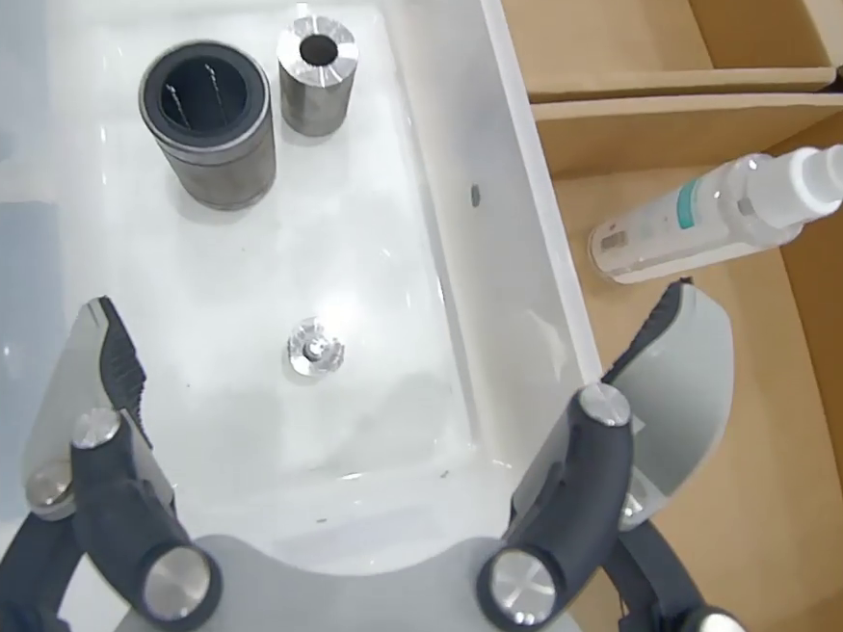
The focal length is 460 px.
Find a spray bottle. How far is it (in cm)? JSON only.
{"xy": [752, 203], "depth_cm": 17.0}
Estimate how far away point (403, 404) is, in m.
0.24
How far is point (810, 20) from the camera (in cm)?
24.6
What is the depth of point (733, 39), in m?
0.29
